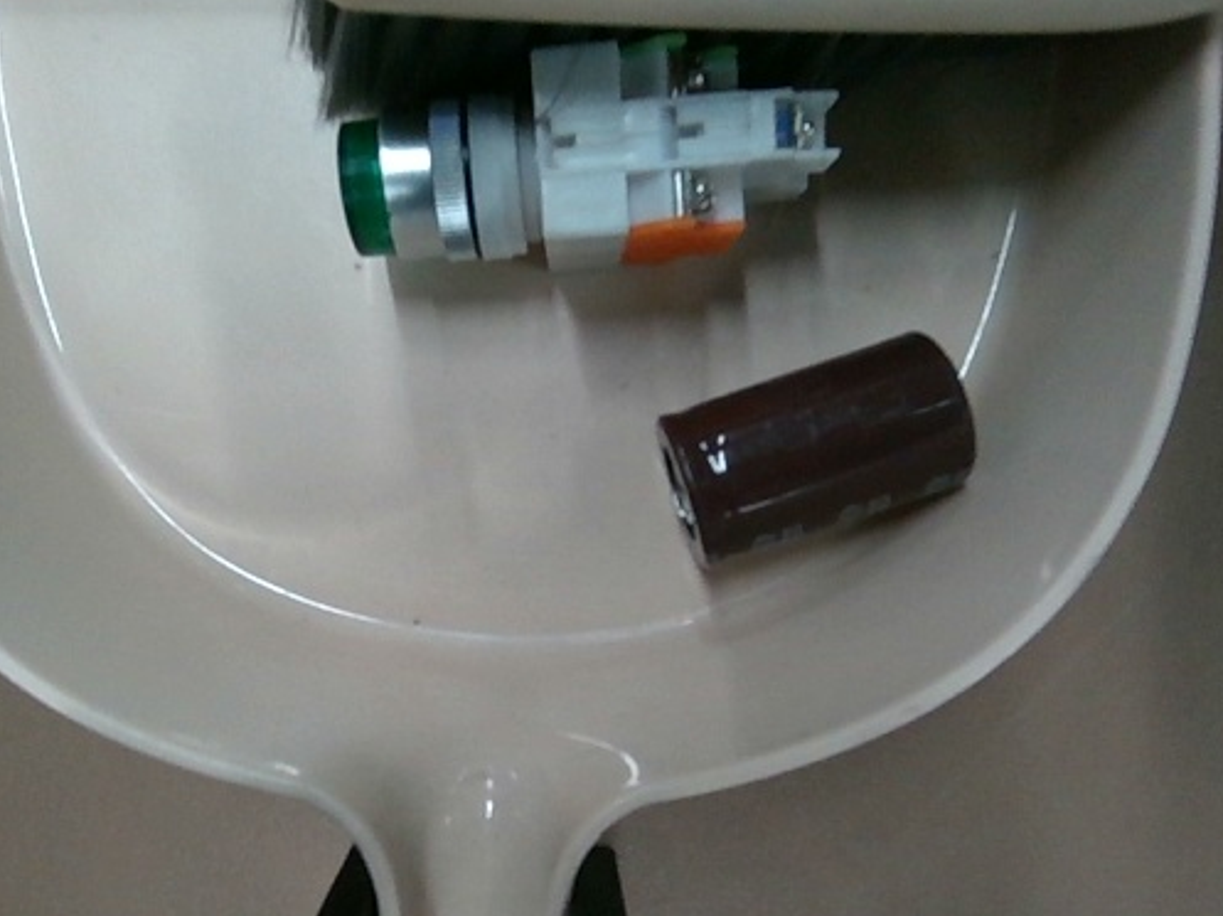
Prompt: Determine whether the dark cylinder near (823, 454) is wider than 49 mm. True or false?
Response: False.

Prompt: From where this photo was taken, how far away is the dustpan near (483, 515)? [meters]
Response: Around 0.215 m.

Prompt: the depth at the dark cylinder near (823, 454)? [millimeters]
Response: Around 187 mm.

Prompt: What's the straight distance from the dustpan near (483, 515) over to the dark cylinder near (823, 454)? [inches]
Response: Around 2.9 in.

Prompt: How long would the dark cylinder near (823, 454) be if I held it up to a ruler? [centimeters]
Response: Around 6.0 cm.

